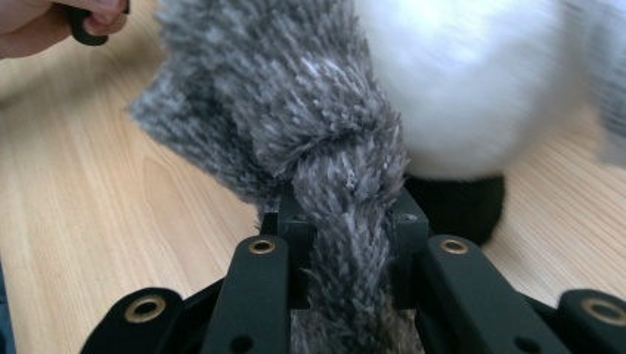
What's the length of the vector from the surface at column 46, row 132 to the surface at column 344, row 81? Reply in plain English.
Roughly 12.1 inches in a straight line.
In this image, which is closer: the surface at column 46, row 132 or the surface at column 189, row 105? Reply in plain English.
The nearer one is the surface at column 189, row 105.
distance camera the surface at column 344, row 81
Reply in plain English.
I'd say 2.9 inches.
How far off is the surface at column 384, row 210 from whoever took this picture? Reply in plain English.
I'd estimate 3.1 inches.
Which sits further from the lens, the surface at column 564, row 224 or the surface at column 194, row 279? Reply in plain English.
My answer is the surface at column 194, row 279.
